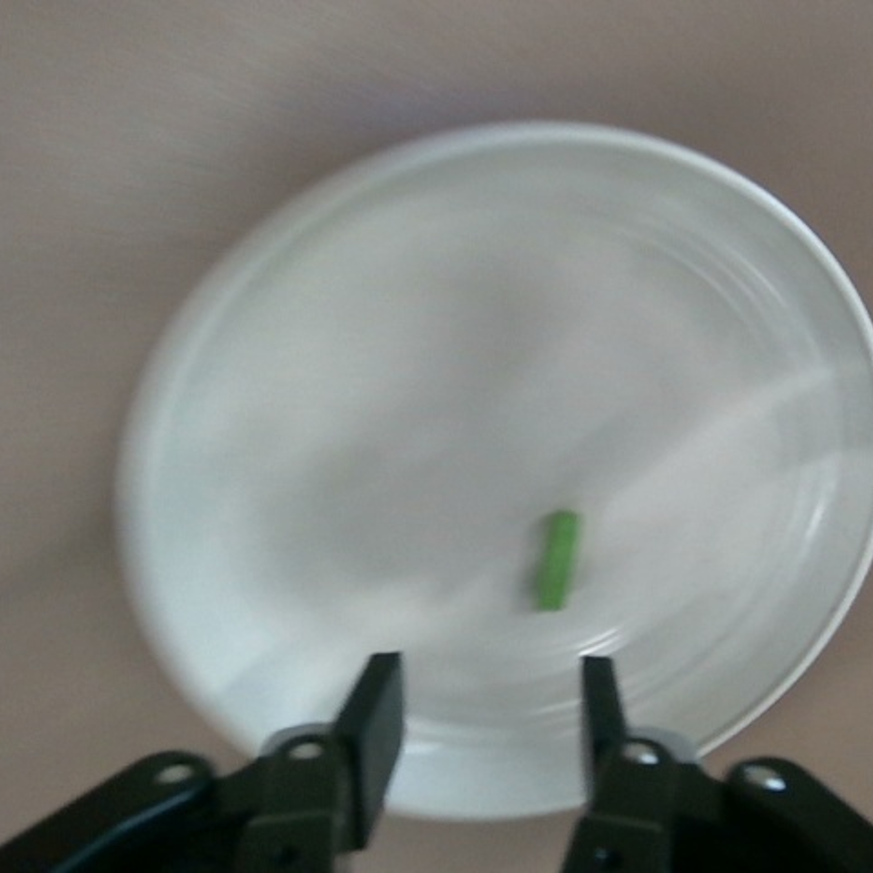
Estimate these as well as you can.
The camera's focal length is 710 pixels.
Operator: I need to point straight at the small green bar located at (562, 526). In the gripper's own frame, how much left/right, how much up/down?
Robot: right: 18 mm; up: 29 mm
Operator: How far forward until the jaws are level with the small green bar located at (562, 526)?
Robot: 47 mm
